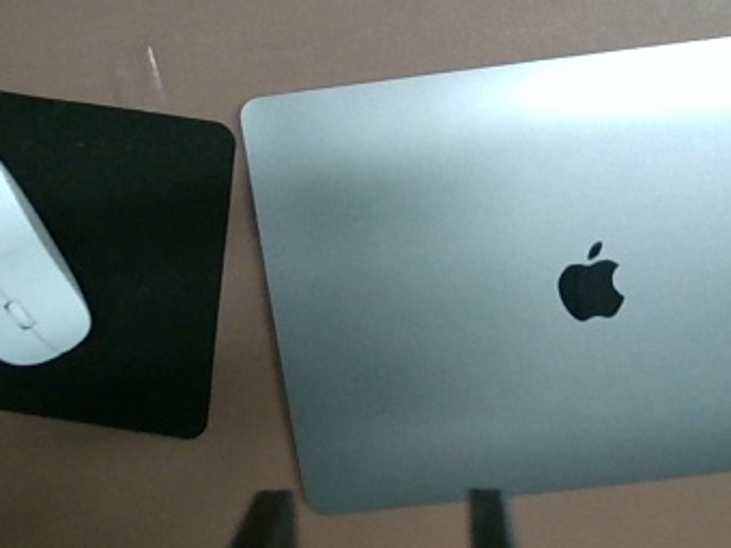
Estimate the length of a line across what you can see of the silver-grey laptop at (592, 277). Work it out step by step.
Physical size ≈ 20.9 cm
Edges: (566, 59), (618, 481)
Size in pixels = √((618 − 566)² + (481 − 59)²) = 425 px
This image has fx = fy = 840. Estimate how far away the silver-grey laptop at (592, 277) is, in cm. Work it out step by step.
Distance = focal length × physical size / size in pixels = 840 × 20.9 / 425 = 41.3 cm
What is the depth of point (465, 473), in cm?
41.6
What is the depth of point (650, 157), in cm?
38.8
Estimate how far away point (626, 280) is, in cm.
39.8
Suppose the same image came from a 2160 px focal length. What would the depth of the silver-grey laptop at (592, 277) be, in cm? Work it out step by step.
Distance = focal length × physical size / size in pixels = 2160 × 20.9 / 425 = 106.2 cm
